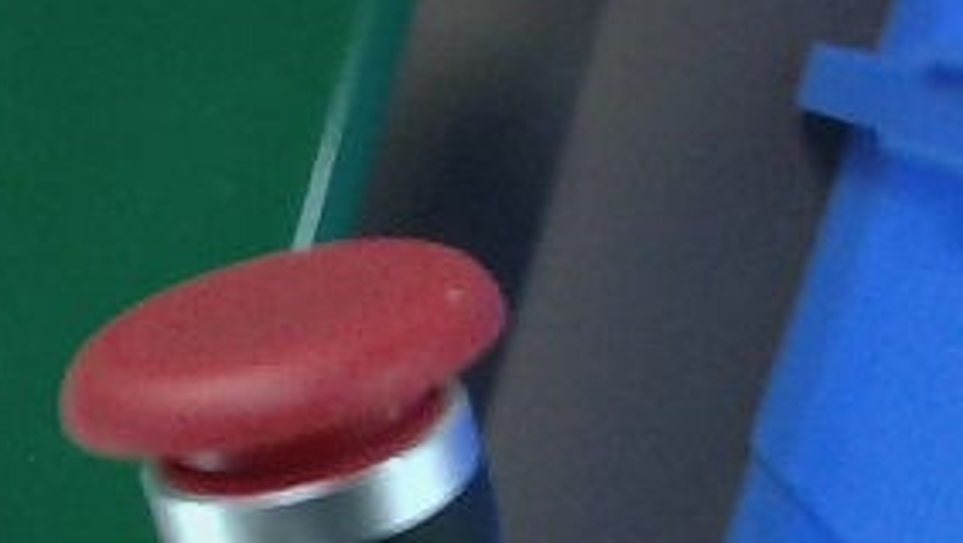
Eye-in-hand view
What's the span of the red mushroom-cap button along its longest direction? Around 0.041 metres long.
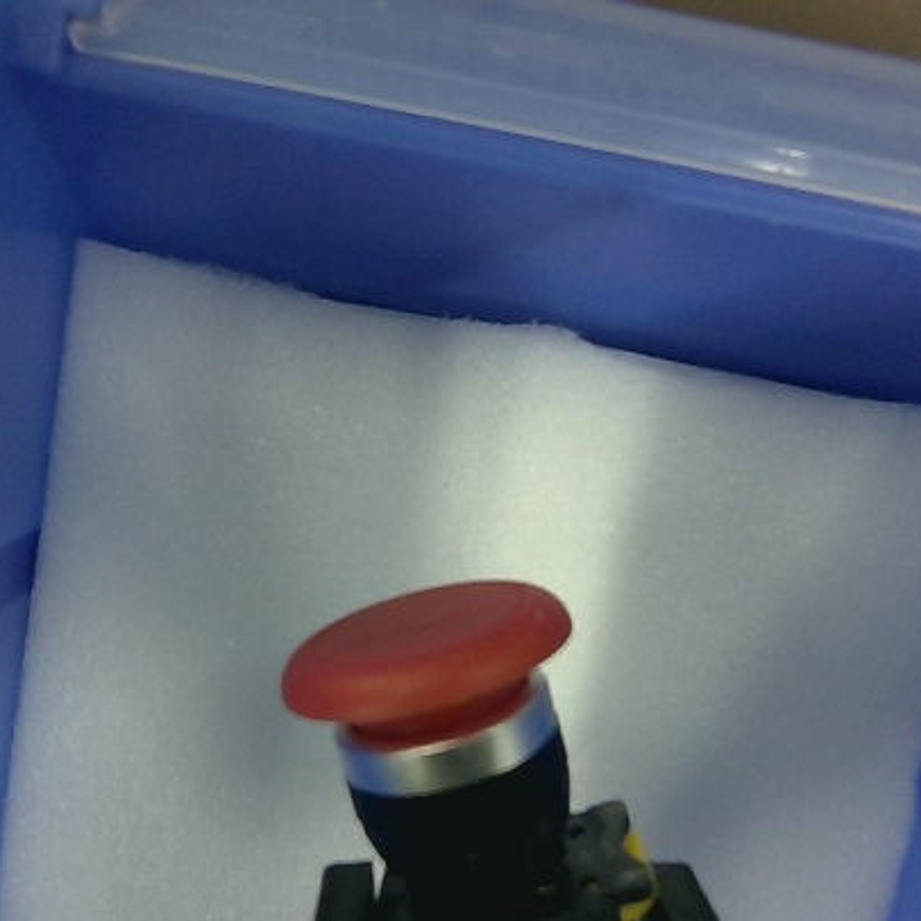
What's the span of the red cap along its longest direction? Around 0.040 metres long.
